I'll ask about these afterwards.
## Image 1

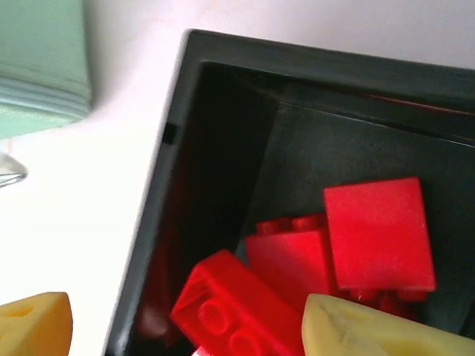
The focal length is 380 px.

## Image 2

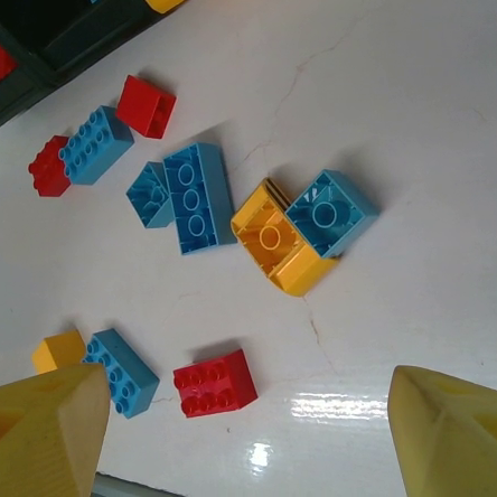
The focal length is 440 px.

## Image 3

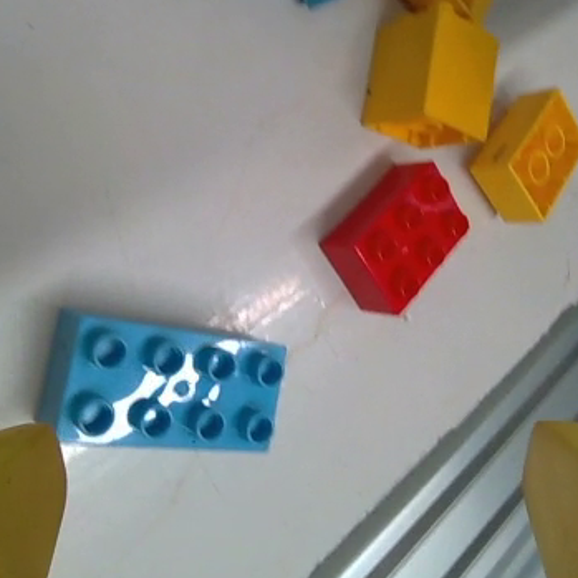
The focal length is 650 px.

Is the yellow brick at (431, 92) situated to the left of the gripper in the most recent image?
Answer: No
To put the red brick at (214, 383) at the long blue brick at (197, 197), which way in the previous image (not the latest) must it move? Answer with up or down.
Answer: Up
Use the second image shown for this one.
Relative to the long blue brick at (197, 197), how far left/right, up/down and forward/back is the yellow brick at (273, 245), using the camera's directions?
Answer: Right: 4.3 cm, down: 2.8 cm and back: 2.9 cm
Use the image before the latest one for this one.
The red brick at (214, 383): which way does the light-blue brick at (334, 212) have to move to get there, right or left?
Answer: Left
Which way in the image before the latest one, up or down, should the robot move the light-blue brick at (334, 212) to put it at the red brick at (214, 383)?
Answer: Down
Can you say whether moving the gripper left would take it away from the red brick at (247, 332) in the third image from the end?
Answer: Yes
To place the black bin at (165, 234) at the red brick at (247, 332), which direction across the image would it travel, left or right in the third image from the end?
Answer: Right
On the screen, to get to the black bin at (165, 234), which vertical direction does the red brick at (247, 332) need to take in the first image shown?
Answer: Up
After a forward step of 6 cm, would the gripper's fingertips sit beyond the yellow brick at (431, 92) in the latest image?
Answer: No
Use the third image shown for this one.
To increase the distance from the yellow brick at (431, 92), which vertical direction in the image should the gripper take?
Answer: Down
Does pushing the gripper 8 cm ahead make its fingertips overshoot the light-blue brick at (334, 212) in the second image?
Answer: No
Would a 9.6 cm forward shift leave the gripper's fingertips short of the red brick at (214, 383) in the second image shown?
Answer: Yes
